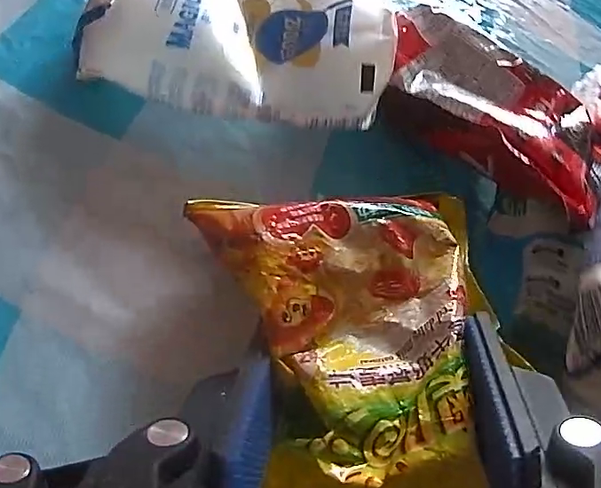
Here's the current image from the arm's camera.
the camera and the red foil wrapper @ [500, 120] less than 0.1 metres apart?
No

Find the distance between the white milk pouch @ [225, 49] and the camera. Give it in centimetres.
14.3 centimetres

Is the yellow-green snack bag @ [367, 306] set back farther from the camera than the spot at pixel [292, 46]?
No

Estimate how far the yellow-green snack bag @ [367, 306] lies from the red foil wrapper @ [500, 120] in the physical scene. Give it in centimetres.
8.0 centimetres

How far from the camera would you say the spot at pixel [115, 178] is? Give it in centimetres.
14.4 centimetres

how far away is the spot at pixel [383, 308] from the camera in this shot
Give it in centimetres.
11.4 centimetres

